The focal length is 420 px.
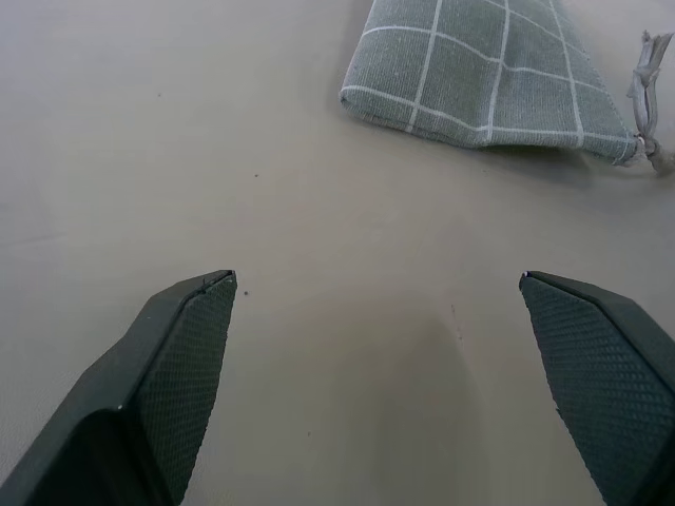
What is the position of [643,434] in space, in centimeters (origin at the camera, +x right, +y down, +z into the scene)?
(4.5, 2.7, 6.2)

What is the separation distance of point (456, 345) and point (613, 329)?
5.4cm

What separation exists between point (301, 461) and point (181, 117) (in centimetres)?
12.3

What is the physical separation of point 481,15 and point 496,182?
0.289 ft

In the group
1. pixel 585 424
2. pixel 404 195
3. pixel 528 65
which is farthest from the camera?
pixel 528 65

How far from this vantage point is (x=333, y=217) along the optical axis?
5.52 inches

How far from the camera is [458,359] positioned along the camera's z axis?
11.7 centimetres

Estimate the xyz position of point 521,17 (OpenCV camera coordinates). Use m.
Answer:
(0.088, -0.116, 0.200)

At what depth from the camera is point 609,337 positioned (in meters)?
0.069

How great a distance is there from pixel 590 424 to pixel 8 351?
0.123 metres

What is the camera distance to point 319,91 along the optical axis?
176mm

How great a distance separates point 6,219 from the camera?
0.375ft

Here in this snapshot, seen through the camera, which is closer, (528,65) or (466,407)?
(466,407)

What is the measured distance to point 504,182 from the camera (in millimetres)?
164

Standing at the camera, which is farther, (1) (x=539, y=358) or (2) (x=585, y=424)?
(1) (x=539, y=358)

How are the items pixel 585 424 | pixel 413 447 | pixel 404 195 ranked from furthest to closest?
pixel 404 195, pixel 413 447, pixel 585 424

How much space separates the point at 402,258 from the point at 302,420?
6.1cm

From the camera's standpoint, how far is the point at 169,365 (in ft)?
0.213

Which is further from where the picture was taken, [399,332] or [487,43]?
[487,43]

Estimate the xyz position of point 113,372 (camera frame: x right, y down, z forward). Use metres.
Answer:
(-0.033, 0.017, 0.060)

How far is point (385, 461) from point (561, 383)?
44mm

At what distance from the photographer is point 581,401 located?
0.252 feet

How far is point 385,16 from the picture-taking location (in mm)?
184
